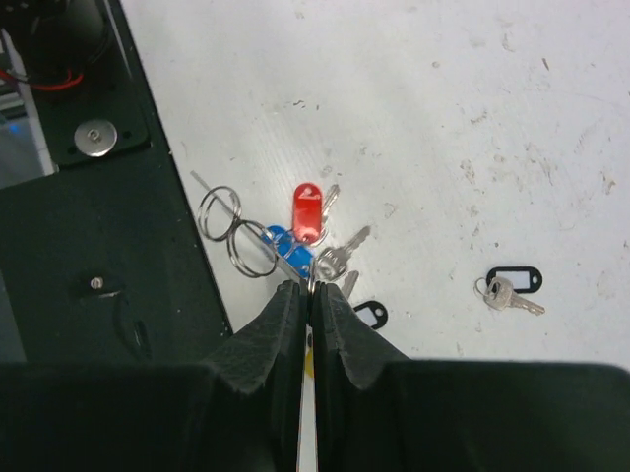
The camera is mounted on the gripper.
Q1. Say whether point <514, 319> is located less than 20 centimetres from the camera that shot this. (yes/no)
A1. no

Q2. Say whether point <453, 122> is located less than 20 centimetres from the camera that shot this. (yes/no)
A2. no

Q3. Say whether point <157, 317> is located less than 20 centimetres from the camera that shot this. (yes/no)
A3. no

Q4. Say whether point <33, 71> is located less than 50 centimetres from the camera that shot this. (yes/no)
A4. yes

Q5. Say whether point <609, 180> is located less than 30 centimetres from the camera that shot this. (yes/no)
A5. no

Q6. Say whether point <130, 296> is located less than 60 centimetres from the camera that shot this. (yes/no)
A6. yes

Q7. Range to point <298, 250>? Report lengths in cm. Don't use digits.
A7. thirty-three centimetres

